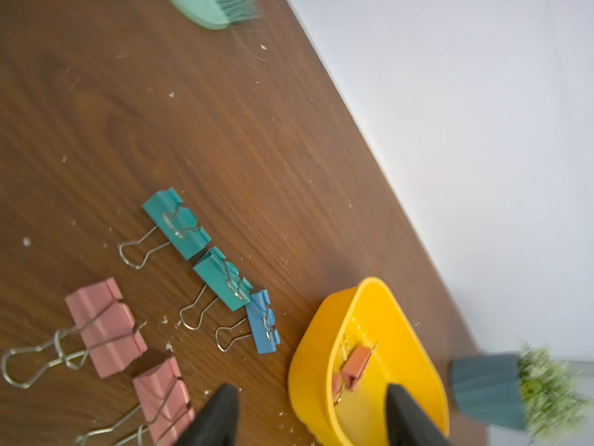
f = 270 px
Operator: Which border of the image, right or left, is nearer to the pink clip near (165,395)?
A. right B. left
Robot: B
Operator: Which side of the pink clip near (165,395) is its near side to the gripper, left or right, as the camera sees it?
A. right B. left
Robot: A
